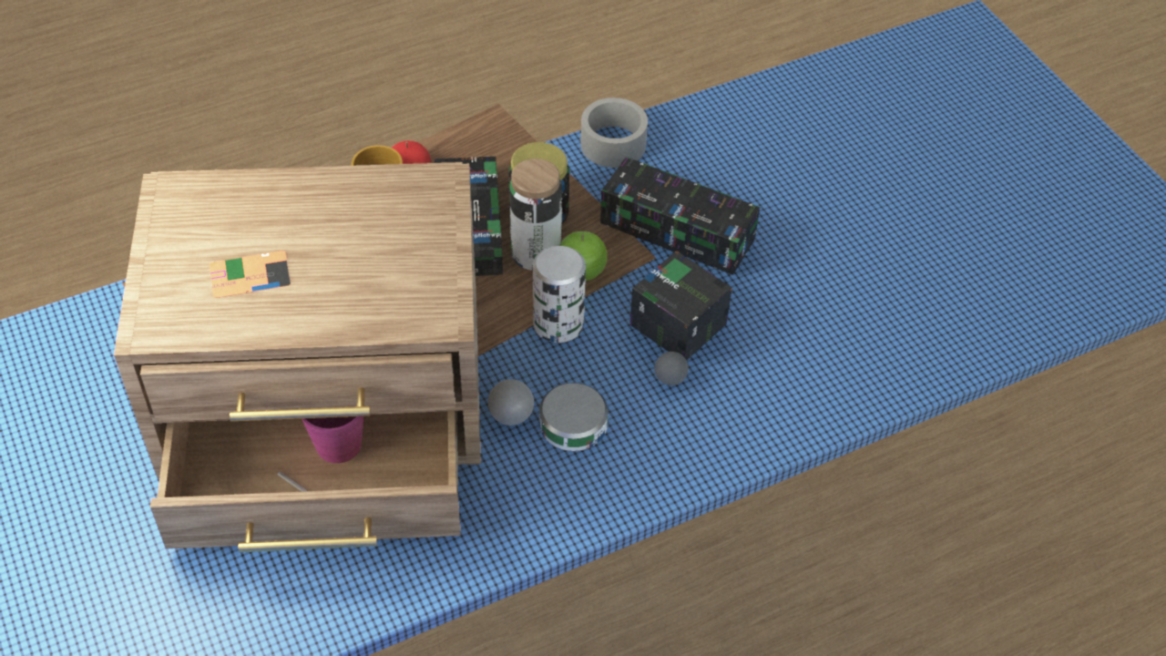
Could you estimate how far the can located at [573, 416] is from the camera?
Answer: 1.86 m
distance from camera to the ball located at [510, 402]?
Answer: 1.85 m
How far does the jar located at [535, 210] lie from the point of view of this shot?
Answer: 1.96 m
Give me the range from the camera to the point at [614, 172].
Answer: 2.09 m
